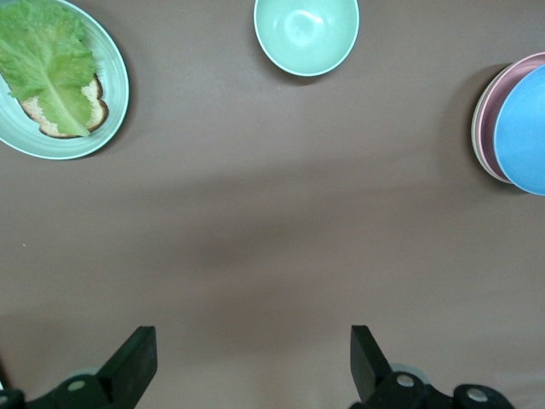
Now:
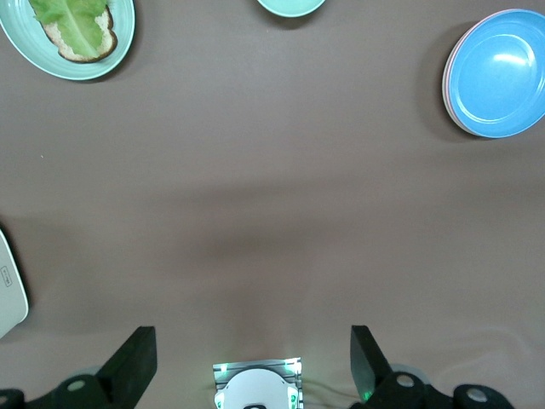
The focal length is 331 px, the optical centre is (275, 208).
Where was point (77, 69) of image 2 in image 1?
[63, 145]
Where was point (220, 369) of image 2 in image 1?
out of view
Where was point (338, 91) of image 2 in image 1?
[360, 147]
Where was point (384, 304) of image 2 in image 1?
[419, 366]
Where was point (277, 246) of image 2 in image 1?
[300, 318]
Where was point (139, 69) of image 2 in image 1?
[135, 140]
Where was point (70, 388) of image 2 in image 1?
on the gripper
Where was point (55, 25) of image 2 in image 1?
[35, 100]
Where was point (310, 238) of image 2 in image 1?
[336, 305]
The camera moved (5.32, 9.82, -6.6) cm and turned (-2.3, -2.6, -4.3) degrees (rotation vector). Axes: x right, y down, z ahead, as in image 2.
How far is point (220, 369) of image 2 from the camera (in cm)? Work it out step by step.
In image 1: out of view, so can't triangulate
Depth by eye: about 72.5 cm
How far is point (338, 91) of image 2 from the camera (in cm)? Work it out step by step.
In image 1: (360, 147)
Lens distortion: small
Corrected for the turn = (360, 147) rotated by (2.3, 2.6, 4.3) degrees = (382, 140)
Parallax in y = 140 - 91 = 49 px
Pixels from centre = 140 - 208 = -68 px
Depth = (focal length * move down - pixels from centre * move ahead) / parallax = (331 * 9.82 - (-68) * (-6.6)) / 49 = (3250.42 - 448.8) / 49 = 2801.62 / 49 = 57.2 cm
